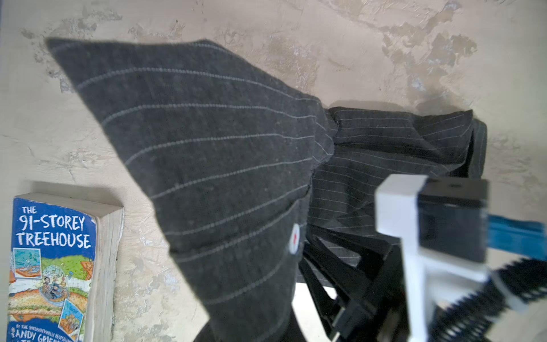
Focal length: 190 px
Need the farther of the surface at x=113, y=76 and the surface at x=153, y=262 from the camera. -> The surface at x=153, y=262.
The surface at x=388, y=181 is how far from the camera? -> About 11.7 cm.
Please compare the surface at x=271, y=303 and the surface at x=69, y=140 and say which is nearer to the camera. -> The surface at x=271, y=303.
